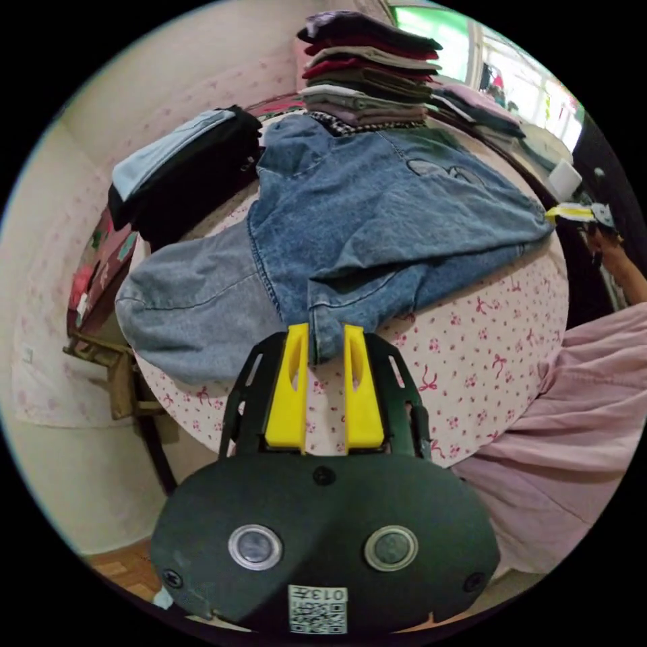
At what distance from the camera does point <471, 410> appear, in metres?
Maybe 0.213 m.

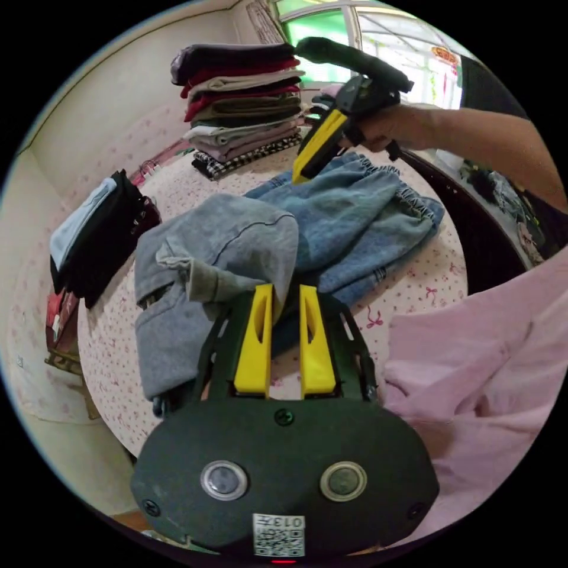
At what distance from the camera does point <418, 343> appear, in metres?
Maybe 0.202 m.

